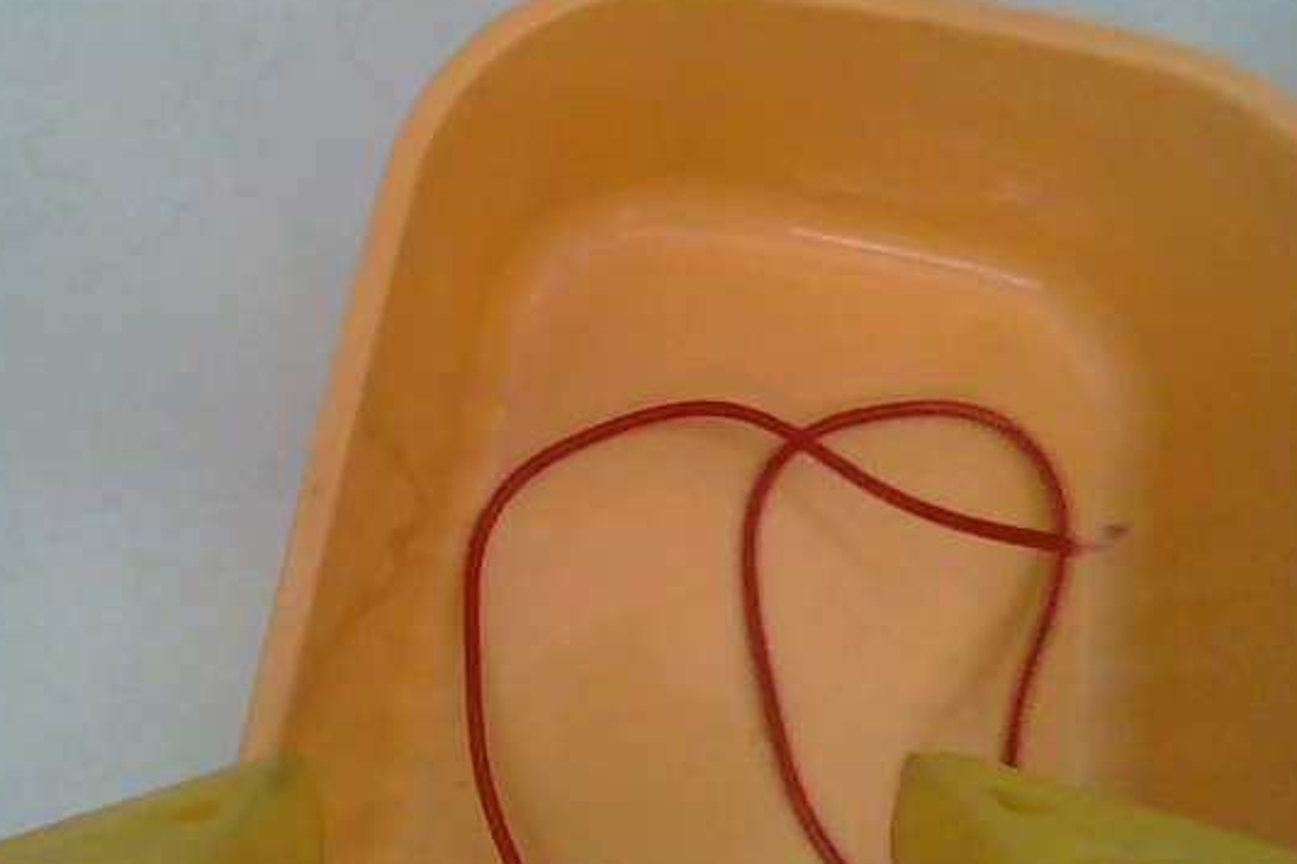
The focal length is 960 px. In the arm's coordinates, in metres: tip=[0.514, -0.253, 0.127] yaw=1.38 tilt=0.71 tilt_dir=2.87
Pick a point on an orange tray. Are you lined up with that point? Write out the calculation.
Orange tray: pixel (801, 195)
Going straight down, the gripper lands at: (572, 755)
Offset right in the image ≈ 0.049 m
Offset up in the image ≈ 0.112 m
Image right, in the arm's axes = (cos(yaw), sin(yaw)) = (cos(1.38), sin(1.38)) = (0.190, 0.982)
Image up, in the arm's axes = (-sin(yaw), cos(yaw)) = (-0.982, 0.190)
Move = offset right × image right + offset up × image up = 0.049 × (0.190, 0.982) + 0.112 × (-0.982, 0.190) = (-0.101, 0.069) m
New position = tip + move = (0.514, -0.253) + (-0.101, 0.069) = (0.413, -0.184) m
Distance to move = √((-0.101)² + 0.069²) = 0.122 m
Lined up (within 0.02 m)? 0.122 ≥ 0.02, so no
